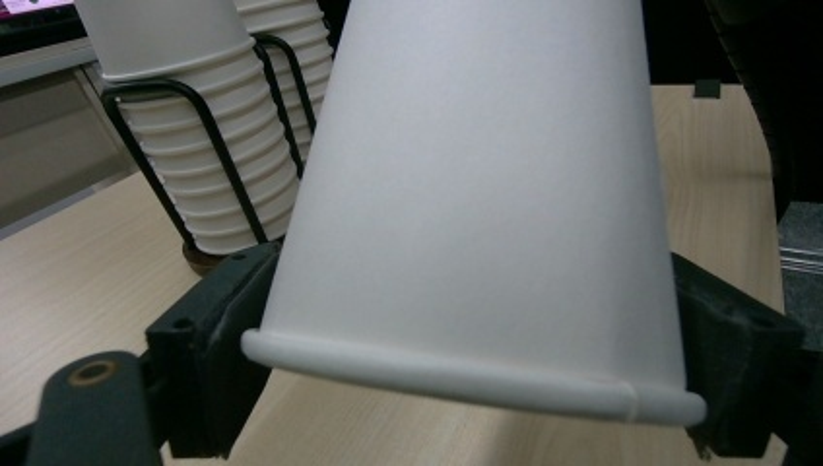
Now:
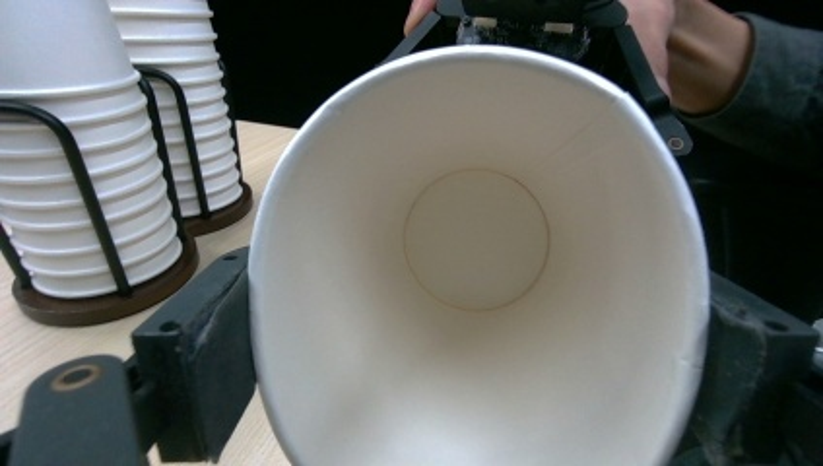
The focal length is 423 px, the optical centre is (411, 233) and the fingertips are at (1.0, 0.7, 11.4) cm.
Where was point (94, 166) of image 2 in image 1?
[226, 131]
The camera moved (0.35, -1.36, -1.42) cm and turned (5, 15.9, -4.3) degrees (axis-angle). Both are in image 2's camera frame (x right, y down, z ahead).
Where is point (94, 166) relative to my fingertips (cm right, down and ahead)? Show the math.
Match in image 1: (226, 131)
Lens distortion: small
With the camera's turn undone = (226, 131) rotated by (-5, -15.9, 4.3) degrees = (77, 134)
Shift in y = 134 - 166 = -32 px
Pixels from centre = 134 - 233 = -99 px
Depth = (focal length * move down - pixels from centre * move ahead) / shift = (423 * (-1.36) - (-99) * (-1.42)) / (-32) = (-575.28 - 140.58) / (-32) = -715.86 / (-32) = 22.4 cm
Right of the camera ≈ -17.0 cm
Down from the camera ≈ -3.6 cm
Offset = (right, down, depth) - fingertips = (-17.0, -3.6, 22.4) - (1.0, 0.7, 11.4) = (-18.0, -4.3, 11.0) cm
Between the fingers? no
